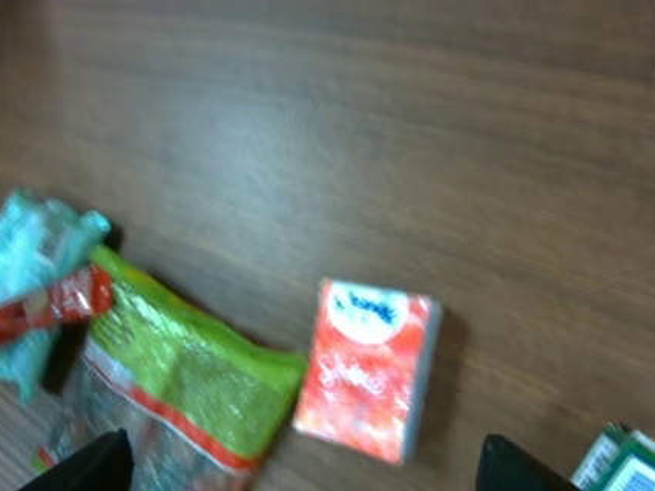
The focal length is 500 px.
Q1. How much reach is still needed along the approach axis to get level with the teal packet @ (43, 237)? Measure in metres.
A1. about 0.22 metres

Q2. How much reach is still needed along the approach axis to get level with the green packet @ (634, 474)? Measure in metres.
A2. about 0.06 metres

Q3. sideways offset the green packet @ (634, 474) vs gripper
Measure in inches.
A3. right: 5 inches

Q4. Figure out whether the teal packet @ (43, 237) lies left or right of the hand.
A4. left

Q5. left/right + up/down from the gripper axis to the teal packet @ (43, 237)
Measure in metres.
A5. left: 0.16 metres, down: 0.04 metres

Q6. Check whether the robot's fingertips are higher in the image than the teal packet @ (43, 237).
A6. no

